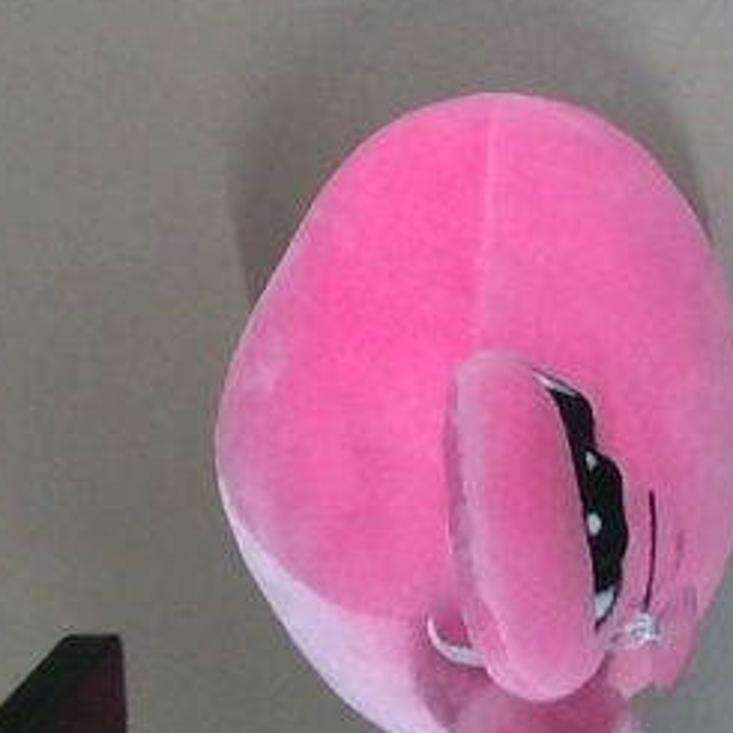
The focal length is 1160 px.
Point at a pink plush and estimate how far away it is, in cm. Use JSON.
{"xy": [483, 432], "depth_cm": 21.4}
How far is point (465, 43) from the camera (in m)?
0.371
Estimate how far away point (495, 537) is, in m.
0.205
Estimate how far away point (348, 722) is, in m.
0.439
